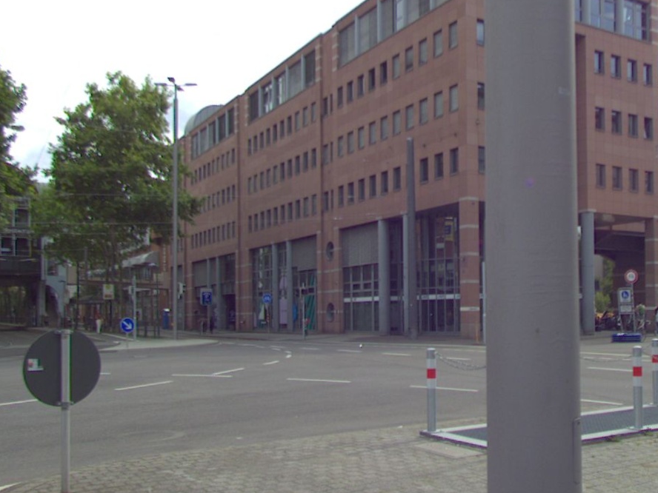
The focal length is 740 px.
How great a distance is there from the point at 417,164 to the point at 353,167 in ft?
23.6

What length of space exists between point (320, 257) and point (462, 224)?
1626 cm

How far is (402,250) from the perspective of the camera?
41.4 m

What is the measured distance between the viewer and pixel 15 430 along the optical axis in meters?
10.5

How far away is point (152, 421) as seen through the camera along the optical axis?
35.7 ft

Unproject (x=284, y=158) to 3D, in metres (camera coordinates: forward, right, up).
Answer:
(56.93, -3.21, 6.38)

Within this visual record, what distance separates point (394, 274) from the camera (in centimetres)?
4439

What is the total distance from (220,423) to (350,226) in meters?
37.1

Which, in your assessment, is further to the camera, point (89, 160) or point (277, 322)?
point (277, 322)

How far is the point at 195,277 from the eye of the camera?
77.6 meters

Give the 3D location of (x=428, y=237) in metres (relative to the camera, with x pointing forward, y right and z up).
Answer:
(42.17, 5.75, 0.53)

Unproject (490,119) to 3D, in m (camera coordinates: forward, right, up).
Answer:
(3.49, 0.77, 0.59)

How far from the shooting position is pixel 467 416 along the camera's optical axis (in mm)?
10439

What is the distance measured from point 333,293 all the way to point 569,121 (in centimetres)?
4595

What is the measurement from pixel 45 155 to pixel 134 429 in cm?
4567

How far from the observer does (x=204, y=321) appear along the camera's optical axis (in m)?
66.5

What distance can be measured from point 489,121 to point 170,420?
858 cm

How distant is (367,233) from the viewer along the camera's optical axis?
45.6 metres

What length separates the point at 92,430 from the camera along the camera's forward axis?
10230mm

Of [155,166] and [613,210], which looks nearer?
[613,210]

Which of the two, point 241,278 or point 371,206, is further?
point 241,278

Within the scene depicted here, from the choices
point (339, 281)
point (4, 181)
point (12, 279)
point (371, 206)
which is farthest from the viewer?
point (12, 279)

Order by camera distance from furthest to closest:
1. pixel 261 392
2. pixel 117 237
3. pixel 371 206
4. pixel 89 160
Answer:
pixel 117 237
pixel 89 160
pixel 371 206
pixel 261 392
